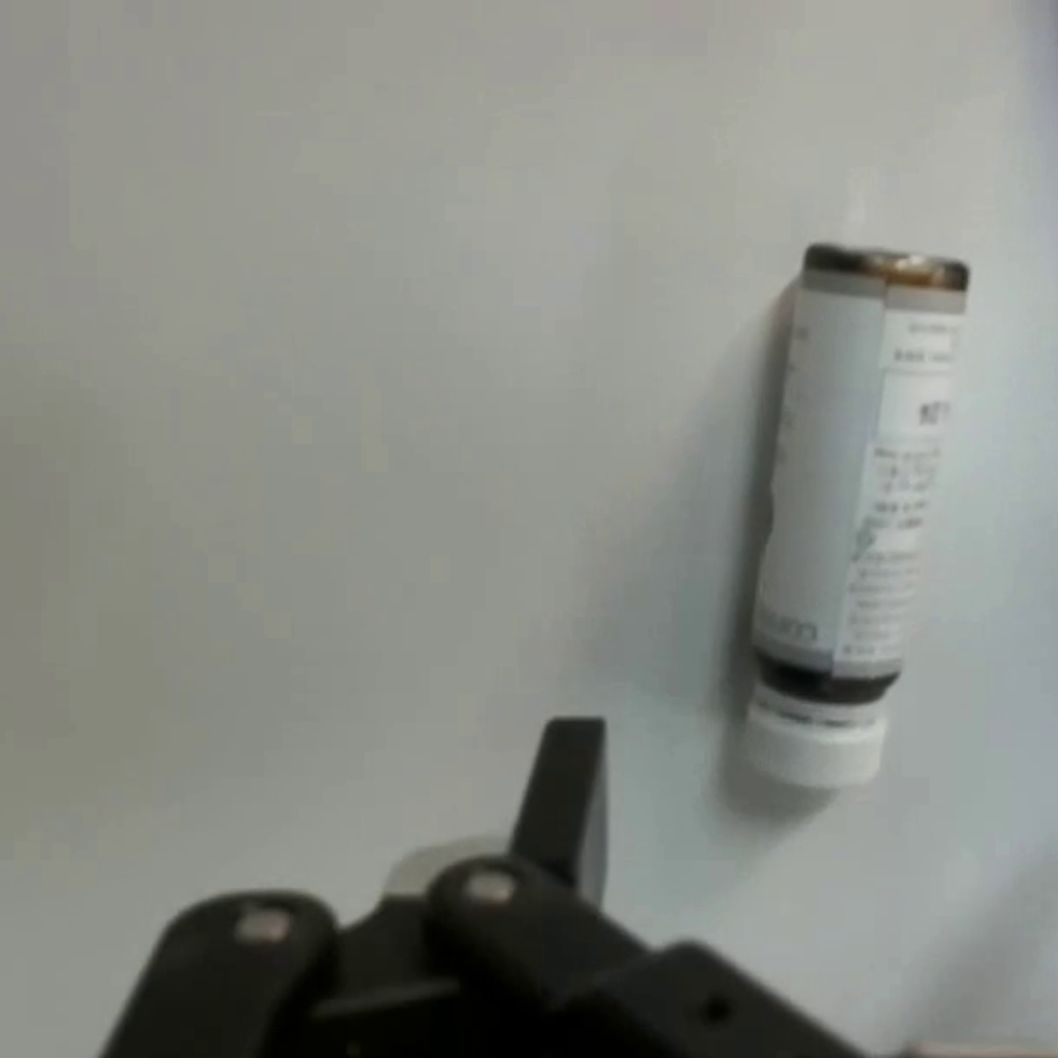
Width-wise, the small white-labelled bottle comes in at 22 mm.
The estimated length of the small white-labelled bottle is 79 mm.
The vector from the white table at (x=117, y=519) to the small white-labelled bottle at (x=861, y=476) has a length of 109 mm.
